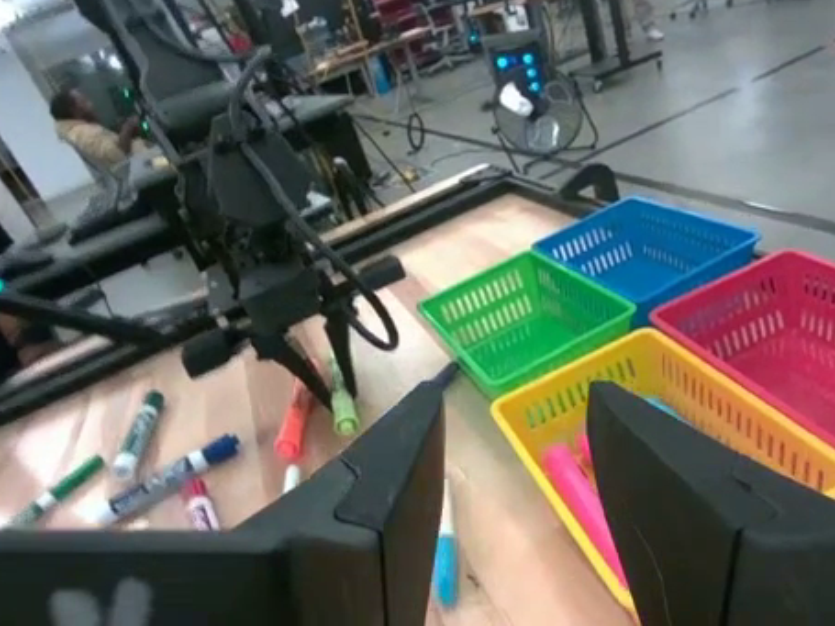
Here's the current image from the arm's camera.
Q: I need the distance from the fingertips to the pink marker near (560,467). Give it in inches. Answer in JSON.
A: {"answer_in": 9.9}
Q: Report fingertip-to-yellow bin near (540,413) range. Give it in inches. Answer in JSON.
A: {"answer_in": 10.0}
